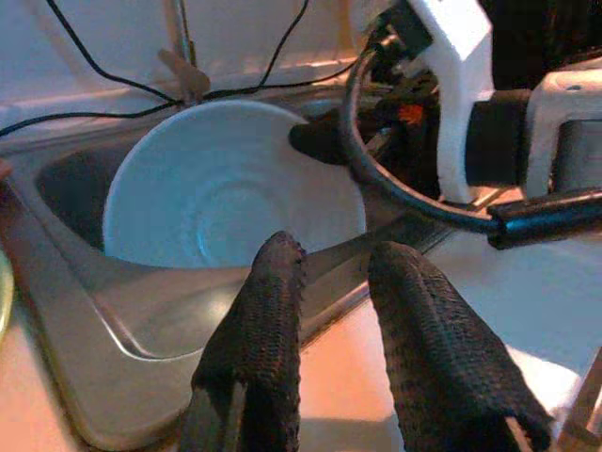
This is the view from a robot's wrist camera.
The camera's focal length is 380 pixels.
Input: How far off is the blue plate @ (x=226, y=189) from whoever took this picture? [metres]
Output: 0.273 m
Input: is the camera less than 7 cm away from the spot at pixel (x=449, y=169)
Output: no
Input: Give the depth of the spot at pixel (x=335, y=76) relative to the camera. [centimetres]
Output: 73.8 cm
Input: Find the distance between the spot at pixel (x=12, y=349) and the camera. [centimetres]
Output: 13.7 cm
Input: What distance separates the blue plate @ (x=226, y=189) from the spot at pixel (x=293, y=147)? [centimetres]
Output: 6.0 cm
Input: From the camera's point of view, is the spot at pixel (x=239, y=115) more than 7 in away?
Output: yes
